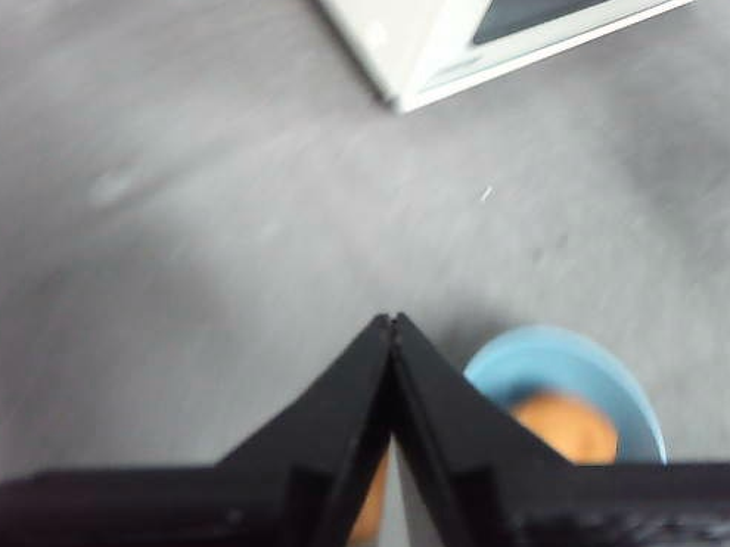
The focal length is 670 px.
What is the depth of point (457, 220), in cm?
46.4
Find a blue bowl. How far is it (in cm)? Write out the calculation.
Location: (534, 359)
Opposite edges: (486, 345), (658, 426)
Size in the image = sqrt((658 - 486)^2 + (426 - 345)^2) = 190 px
Actual size: about 10.1 cm
Depth = focal length * actual size / size in the image = 670 * 10.1 / 190 = 35.6 cm
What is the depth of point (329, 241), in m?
0.43
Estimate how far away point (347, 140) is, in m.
0.48
